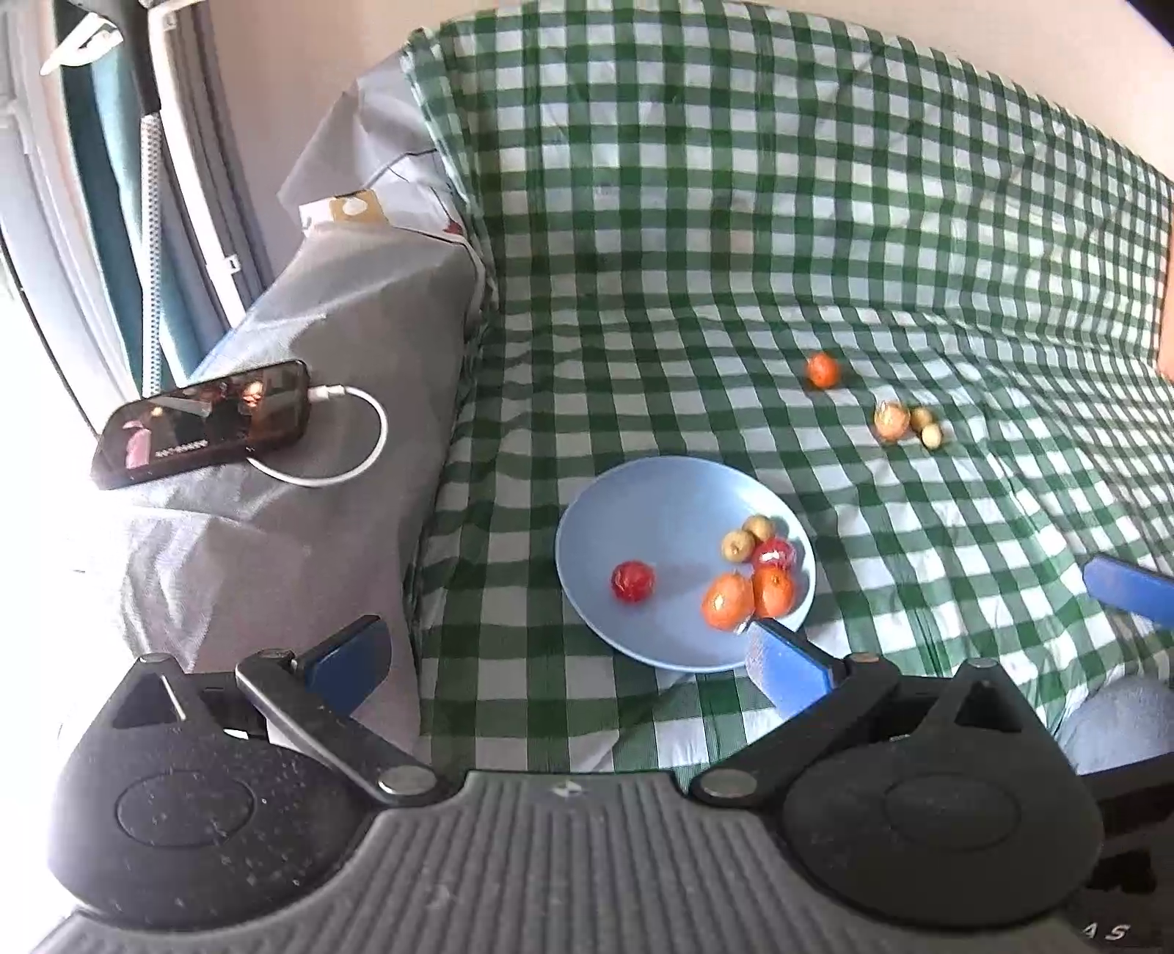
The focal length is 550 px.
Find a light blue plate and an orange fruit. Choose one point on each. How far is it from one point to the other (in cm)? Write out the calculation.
Light blue plate: at (662, 511), depth ≈ 43.5 cm
Orange fruit: at (727, 604), depth ≈ 34.6 cm
Offset in the image plane ≈ 6.5 cm
Depth offset = 43.5 - 34.6 = 8.9 cm
Straight-line distance = √(offset in the image plane² + depth offset²) = √(6.5² + 8.9²) = 11.0 cm
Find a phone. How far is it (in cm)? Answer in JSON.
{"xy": [230, 419], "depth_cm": 27.6}
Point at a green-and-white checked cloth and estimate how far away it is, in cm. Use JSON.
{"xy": [703, 197], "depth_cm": 60.9}
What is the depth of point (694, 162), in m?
0.582
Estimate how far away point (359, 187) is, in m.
0.595
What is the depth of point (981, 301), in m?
0.640
